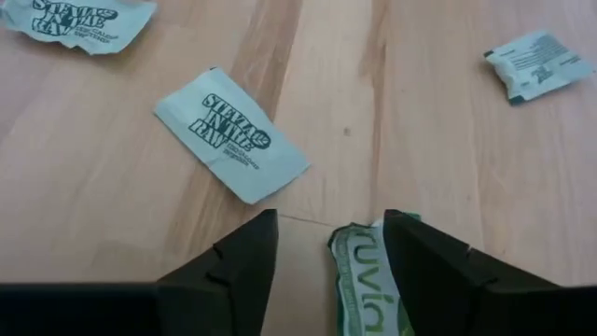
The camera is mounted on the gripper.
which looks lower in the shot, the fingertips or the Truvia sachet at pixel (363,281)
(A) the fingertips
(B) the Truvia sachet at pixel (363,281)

B

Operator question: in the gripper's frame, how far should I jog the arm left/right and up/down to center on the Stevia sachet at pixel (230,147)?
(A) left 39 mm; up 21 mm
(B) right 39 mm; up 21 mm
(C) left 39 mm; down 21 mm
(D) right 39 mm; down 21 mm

A

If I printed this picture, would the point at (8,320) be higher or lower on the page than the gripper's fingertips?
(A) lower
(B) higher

A

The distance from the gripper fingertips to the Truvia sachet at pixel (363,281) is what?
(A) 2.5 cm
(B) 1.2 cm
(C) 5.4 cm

A

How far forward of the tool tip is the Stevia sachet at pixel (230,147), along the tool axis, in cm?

2.2 cm.

